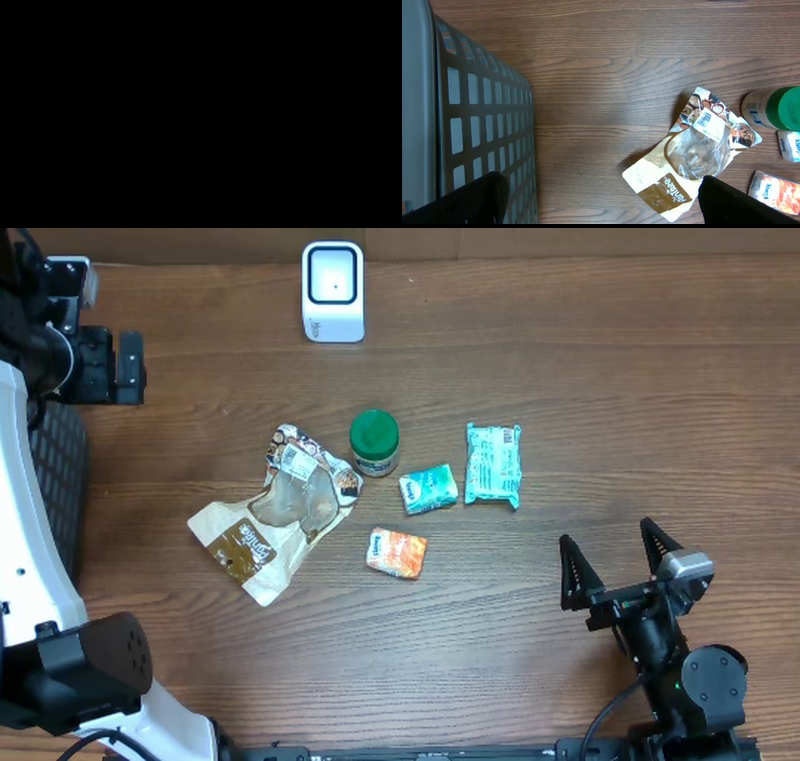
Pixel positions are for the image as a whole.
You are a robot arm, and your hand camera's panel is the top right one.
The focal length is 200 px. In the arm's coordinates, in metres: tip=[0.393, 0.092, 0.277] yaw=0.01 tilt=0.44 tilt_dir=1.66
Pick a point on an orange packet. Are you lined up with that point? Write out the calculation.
Orange packet: pixel (775, 189)
Spot straight below the gripper: (606, 128)
Offset right in the image ≈ 0.290 m
Offset up in the image ≈ -0.096 m
Image right, in the arm's axes = (cos(yaw), sin(yaw)) = (cos(0.01), sin(0.01)) = (1.000, 0.010)
Image up, in the arm's axes = (-sin(yaw), cos(yaw)) = (-0.010, 1.000)
Move = offset right · image right + offset up · image up = 0.290 · (1.000, 0.010) + (-0.096) · (-0.010, 1.000) = (0.291, -0.093) m
Target = tip + move = (0.393, 0.092) + (0.291, -0.093) = (0.684, -0.001) m
Distance to move = √(0.291² + (-0.093)²) = 0.305 m
Lined up (within 0.02 m)? 0.305 ≥ 0.02, so no
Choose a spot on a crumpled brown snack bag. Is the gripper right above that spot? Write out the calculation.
Crumpled brown snack bag: pixel (694, 149)
Spot straight below the gripper: (606, 128)
Offset right in the image ≈ 0.155 m
Offset up in the image ≈ -0.032 m
Image right, in the arm's axes = (cos(yaw), sin(yaw)) = (cos(0.01), sin(0.01)) = (1.000, 0.010)
Image up, in the arm's axes = (-sin(yaw), cos(yaw)) = (-0.010, 1.000)
Move = offset right · image right + offset up · image up = 0.155 · (1.000, 0.010) + (-0.032) · (-0.010, 1.000) = (0.155, -0.030) m
Target = tip + move = (0.393, 0.092) + (0.155, -0.030) = (0.548, 0.062) m
Distance to move = √(0.155² + (-0.030)²) = 0.158 m
Lined up (within 0.02 m)? 0.158 ≥ 0.02, so no
